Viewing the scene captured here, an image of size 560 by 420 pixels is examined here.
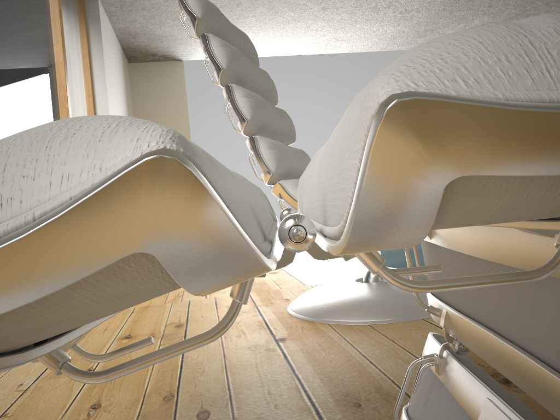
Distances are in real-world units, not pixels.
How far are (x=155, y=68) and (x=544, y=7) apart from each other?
5.15m

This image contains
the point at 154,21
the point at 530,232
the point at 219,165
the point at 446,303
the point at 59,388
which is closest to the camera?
the point at 219,165

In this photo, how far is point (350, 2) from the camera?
17.5ft

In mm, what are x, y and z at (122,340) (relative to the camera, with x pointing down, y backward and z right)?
(396, -1324, -431)

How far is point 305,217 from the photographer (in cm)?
25

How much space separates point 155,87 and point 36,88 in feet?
12.9

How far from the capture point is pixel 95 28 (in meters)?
4.59

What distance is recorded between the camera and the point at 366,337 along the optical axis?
113 centimetres

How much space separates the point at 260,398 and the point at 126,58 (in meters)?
6.31

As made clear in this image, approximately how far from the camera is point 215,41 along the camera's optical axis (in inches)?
52.8

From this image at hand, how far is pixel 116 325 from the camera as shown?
152 cm

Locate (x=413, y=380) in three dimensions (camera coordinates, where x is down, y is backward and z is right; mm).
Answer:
(322, -845, 233)

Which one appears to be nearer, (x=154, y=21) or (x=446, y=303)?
(x=446, y=303)

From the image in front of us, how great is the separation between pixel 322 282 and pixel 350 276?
5.7 inches

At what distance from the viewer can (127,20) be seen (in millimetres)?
5226

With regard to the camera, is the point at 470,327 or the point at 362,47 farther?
the point at 362,47

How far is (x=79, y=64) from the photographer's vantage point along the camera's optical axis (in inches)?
165

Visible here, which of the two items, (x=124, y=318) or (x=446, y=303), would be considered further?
(x=124, y=318)

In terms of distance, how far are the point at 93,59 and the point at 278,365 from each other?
4309 millimetres

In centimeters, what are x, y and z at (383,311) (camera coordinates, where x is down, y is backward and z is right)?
(30, -126, 27)

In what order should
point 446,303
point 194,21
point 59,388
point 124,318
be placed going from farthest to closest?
1. point 124,318
2. point 194,21
3. point 59,388
4. point 446,303

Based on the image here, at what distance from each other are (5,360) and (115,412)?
75 cm

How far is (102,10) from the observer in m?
4.79
